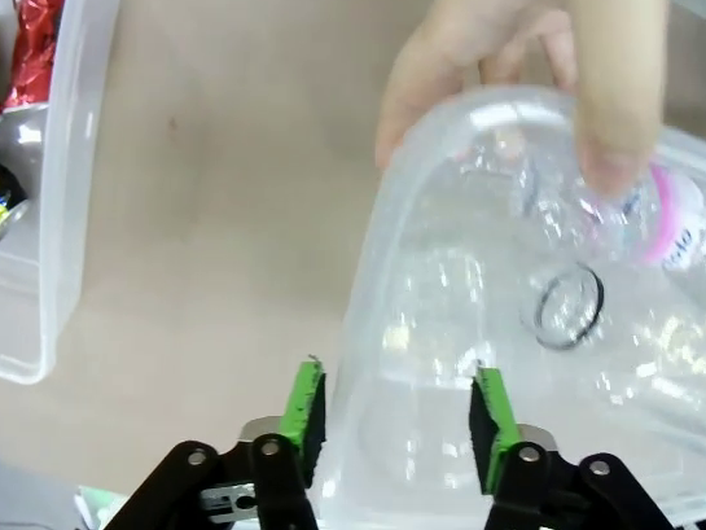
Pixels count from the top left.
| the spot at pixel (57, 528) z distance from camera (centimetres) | 180 |
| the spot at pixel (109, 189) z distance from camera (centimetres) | 34 |
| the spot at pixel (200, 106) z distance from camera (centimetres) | 32 |
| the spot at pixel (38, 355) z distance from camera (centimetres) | 31 |
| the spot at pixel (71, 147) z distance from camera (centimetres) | 32 |
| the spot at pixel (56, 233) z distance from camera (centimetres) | 26 |
